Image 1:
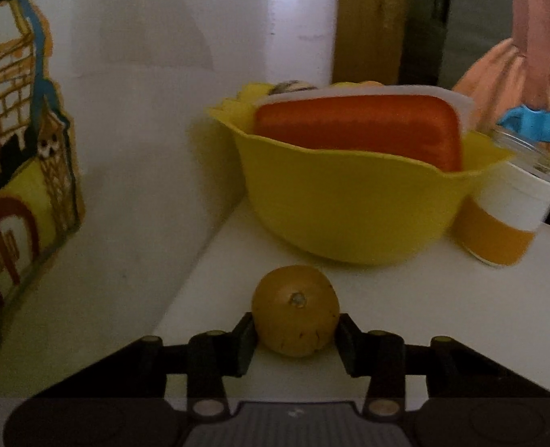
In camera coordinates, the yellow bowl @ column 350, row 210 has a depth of sixteen centimetres.
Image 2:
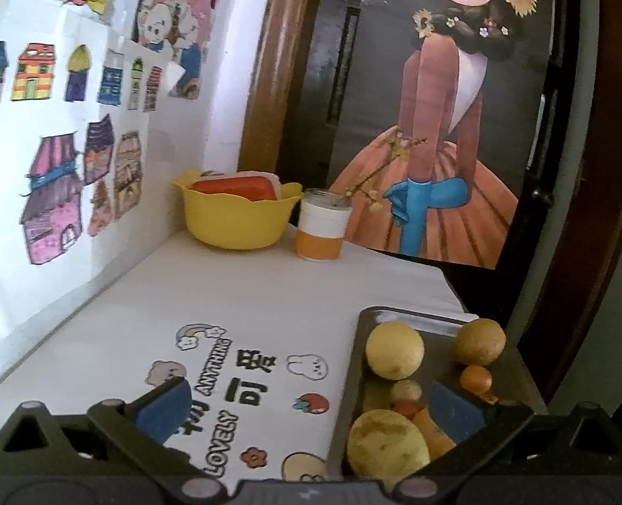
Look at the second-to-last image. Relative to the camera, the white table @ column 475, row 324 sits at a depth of sixteen centimetres.
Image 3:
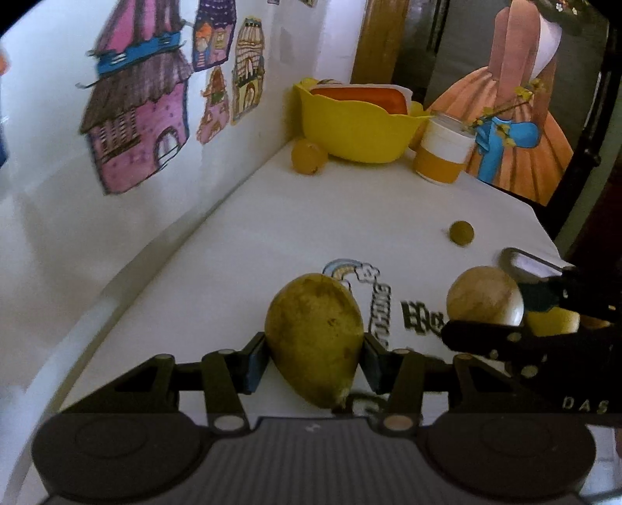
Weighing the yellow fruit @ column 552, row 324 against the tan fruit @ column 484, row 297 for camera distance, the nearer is the tan fruit.
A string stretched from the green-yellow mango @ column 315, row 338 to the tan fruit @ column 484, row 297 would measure nine centimetres.
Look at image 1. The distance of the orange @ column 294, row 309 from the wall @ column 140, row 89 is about thirteen centimetres.
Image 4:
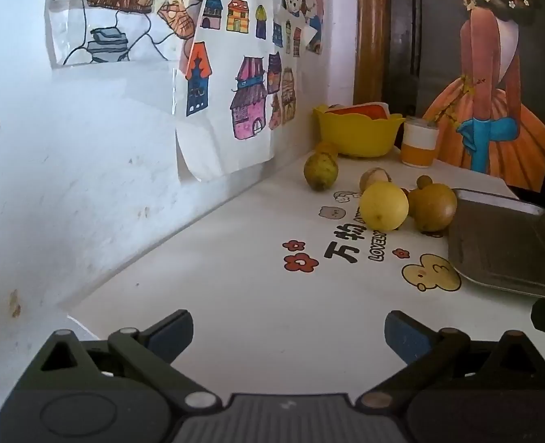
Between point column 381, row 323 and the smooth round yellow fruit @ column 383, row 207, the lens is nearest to point column 381, row 323.
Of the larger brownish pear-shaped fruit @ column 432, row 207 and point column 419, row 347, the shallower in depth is point column 419, row 347.
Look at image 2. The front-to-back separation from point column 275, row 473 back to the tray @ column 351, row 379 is ten centimetres.
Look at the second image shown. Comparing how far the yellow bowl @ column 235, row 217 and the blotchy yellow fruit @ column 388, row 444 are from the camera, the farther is the yellow bowl.
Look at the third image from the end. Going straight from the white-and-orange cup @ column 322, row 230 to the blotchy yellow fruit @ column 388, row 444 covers forty-two centimetres.
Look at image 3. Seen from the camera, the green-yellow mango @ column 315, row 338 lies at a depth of thirteen centimetres.
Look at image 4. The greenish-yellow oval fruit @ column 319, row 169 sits forty-two centimetres from the camera.
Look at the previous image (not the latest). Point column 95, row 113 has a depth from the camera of nine centimetres.
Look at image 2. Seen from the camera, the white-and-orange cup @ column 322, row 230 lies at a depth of fifty-nine centimetres.
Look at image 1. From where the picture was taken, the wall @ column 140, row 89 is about twelve centimetres away.
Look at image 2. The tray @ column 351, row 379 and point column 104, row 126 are thirty-four centimetres apart.
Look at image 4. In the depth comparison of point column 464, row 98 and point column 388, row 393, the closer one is point column 388, row 393.
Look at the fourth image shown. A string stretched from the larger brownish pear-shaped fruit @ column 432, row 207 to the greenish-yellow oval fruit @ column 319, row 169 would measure seventeen centimetres.
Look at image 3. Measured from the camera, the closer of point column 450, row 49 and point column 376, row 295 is point column 376, row 295.
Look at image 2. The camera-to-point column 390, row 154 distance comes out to ninety-four centimetres.
